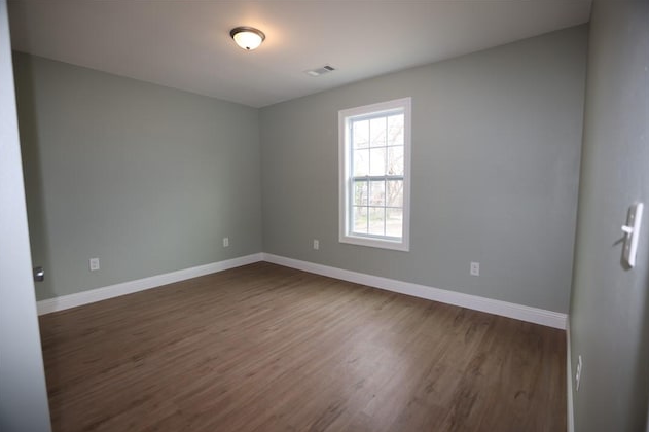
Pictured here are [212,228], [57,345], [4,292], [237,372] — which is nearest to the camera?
[4,292]

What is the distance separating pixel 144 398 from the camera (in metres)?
1.79

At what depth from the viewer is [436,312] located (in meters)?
2.92

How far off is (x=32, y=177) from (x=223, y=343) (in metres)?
2.44

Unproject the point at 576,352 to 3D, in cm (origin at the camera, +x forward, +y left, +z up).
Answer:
(168, -142, -77)

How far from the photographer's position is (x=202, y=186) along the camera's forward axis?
4180 mm

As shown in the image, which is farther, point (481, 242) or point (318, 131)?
point (318, 131)

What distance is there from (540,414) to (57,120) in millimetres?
4567

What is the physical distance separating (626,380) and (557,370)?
1.72m

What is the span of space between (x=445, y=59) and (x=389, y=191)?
1473 mm

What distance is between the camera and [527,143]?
2595 mm

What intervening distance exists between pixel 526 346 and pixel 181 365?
8.47 feet

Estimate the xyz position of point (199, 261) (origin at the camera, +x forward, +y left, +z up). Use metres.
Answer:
(4.18, 1.77, -0.64)

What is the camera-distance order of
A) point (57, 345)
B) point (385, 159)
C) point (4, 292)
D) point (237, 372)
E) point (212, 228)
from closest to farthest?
point (4, 292)
point (237, 372)
point (57, 345)
point (385, 159)
point (212, 228)

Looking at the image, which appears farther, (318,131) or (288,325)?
(318,131)

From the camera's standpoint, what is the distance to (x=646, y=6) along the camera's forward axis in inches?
26.7

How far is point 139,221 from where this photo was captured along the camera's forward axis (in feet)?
11.8

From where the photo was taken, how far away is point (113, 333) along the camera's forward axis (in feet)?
8.44

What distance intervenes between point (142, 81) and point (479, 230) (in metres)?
4.11

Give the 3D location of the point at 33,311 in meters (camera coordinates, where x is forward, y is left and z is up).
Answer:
(0.64, 0.63, -0.21)

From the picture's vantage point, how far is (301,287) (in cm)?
371

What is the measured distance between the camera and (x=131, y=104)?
3.46 meters
